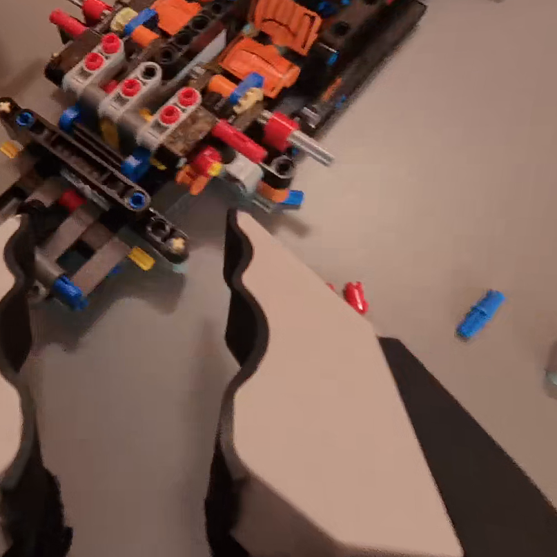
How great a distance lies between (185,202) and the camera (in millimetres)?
194

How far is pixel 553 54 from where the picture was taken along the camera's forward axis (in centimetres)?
22.6

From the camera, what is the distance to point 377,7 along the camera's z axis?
195 millimetres

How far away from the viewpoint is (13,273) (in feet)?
0.314

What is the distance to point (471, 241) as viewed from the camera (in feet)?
0.654

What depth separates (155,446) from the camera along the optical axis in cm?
16.7

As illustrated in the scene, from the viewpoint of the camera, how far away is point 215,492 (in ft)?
0.530

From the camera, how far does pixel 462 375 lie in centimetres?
18.4
